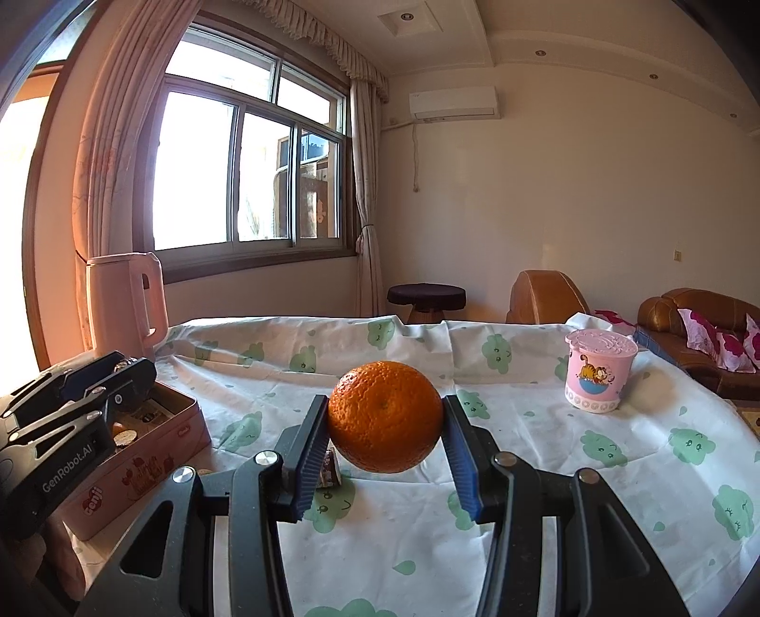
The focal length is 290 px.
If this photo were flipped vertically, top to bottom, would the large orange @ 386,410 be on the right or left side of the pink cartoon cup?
left
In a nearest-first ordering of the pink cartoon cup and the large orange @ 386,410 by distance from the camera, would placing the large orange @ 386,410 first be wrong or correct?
correct
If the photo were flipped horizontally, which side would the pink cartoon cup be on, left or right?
left
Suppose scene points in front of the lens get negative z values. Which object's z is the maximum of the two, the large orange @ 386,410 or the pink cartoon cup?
the large orange
